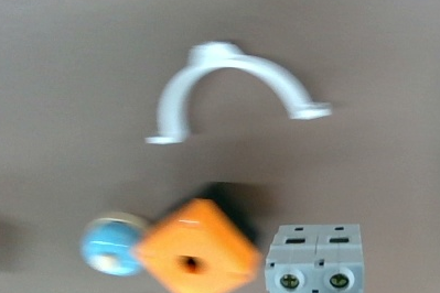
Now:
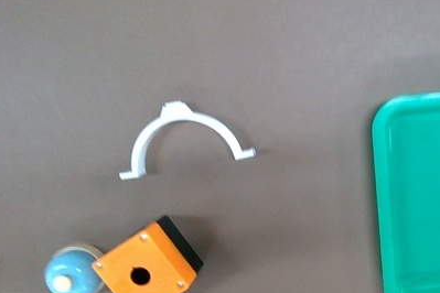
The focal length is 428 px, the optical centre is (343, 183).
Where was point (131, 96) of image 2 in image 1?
[153, 31]
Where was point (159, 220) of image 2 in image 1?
[208, 194]
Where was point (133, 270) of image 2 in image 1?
[183, 257]
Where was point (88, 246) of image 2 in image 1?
[124, 214]
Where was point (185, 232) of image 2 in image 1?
[238, 202]
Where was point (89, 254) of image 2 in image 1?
[128, 225]
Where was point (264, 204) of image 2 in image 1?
[334, 170]
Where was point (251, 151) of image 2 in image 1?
[318, 108]
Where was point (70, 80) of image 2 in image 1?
[67, 11]
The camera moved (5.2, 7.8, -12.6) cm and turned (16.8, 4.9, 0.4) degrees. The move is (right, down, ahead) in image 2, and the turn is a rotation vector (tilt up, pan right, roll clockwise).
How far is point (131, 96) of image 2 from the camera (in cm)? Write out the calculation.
Match in image 1: (153, 31)
Lens distortion: small
Corrected for the turn = (153, 31) rotated by (-16.8, -4.9, -0.4) degrees = (119, 161)
Disparity in y = 161 - 96 = 65 px
Pixels from centre = 161 - 183 = -22 px
Depth = (focal length * move down - pixels from centre * move ahead) / disparity = (428 * 7.8 - (-22) * (-12.6)) / 65 = (3338.4 - 277.2) / 65 = 3061.2 / 65 = 47.1 cm
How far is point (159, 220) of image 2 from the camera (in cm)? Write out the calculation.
Match in image 1: (208, 194)
Lens distortion: small
Corrected for the turn = (208, 194) rotated by (-16.8, -4.9, -0.4) degrees = (158, 328)
Disparity in y = 328 - 220 = 108 px
Pixels from centre = 328 - 183 = 145 px
Depth = (focal length * move down - pixels from centre * move ahead) / disparity = (428 * 7.8 - 145 * (-12.6)) / 108 = (3338.4 - (-1827)) / 108 = 5165.4 / 108 = 47.8 cm
